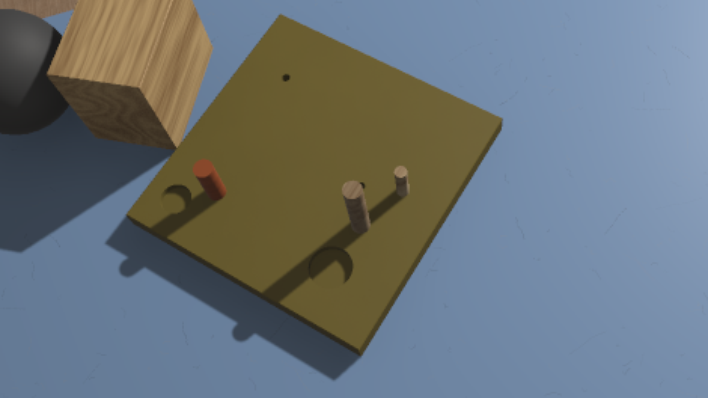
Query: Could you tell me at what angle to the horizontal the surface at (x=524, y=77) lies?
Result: approximately 0 deg
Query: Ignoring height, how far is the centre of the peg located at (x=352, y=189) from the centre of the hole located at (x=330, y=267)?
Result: approximately 0.027 meters
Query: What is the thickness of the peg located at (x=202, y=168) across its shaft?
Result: approximately 0.010 meters
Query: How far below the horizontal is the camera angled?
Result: approximately 64 deg
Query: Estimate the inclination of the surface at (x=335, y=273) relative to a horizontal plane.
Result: approximately 0 deg
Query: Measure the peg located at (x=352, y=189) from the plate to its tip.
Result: approximately 0.041 meters
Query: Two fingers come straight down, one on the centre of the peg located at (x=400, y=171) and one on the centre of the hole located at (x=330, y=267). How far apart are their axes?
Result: approximately 0.054 meters
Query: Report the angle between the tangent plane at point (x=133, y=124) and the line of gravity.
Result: approximately 0 deg
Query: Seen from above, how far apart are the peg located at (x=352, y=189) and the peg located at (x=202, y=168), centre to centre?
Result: approximately 0.079 meters
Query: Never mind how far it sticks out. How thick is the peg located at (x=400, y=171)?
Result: approximately 0.006 meters
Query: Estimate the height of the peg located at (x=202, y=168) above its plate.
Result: approximately 0.027 meters
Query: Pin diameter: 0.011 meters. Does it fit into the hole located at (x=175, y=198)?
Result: yes
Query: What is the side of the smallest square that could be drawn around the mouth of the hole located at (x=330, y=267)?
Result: approximately 0.022 meters
